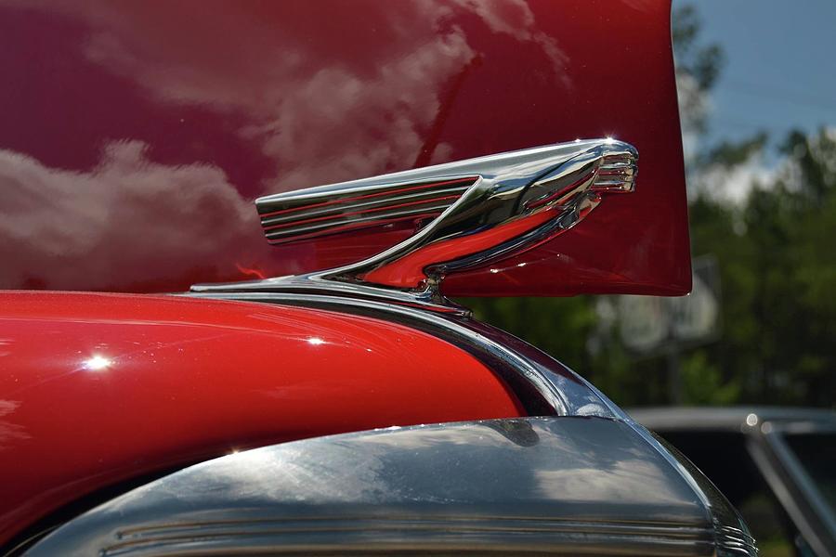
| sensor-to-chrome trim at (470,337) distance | 35.8 inches. |
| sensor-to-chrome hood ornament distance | 37.0 inches. |
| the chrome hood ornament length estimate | 11.6 inches. |
